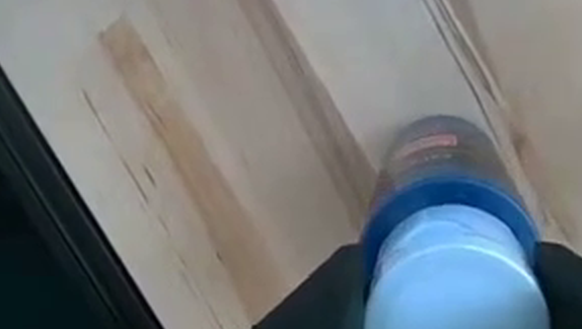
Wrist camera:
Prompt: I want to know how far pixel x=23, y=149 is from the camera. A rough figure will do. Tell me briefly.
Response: It's roughly 240 mm from the lens.

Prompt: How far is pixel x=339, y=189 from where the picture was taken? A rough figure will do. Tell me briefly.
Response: About 200 mm from the camera.

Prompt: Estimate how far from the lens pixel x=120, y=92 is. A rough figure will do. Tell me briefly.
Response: Estimated at 222 mm.

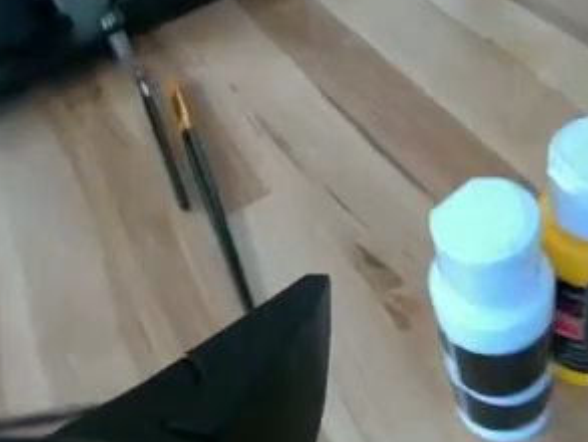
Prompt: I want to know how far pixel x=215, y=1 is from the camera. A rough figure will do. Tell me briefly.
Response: It's roughly 474 mm from the lens.

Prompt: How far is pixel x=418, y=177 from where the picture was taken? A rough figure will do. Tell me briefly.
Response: About 304 mm from the camera.

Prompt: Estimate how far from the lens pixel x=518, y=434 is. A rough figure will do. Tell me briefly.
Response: Estimated at 207 mm.

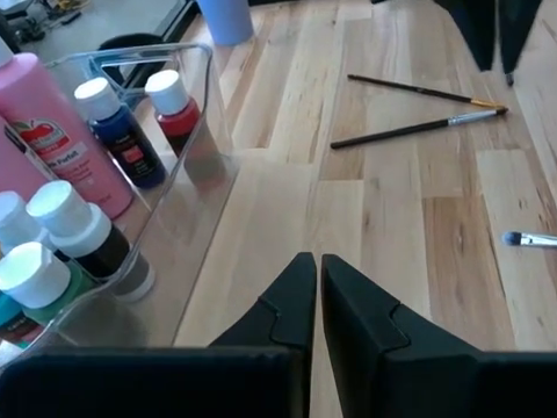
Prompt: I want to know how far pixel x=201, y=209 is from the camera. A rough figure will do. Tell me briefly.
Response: It's roughly 324 mm from the lens.

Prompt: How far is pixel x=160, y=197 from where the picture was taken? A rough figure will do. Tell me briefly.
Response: About 221 mm from the camera.

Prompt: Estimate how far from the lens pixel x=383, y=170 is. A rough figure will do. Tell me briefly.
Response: Estimated at 310 mm.

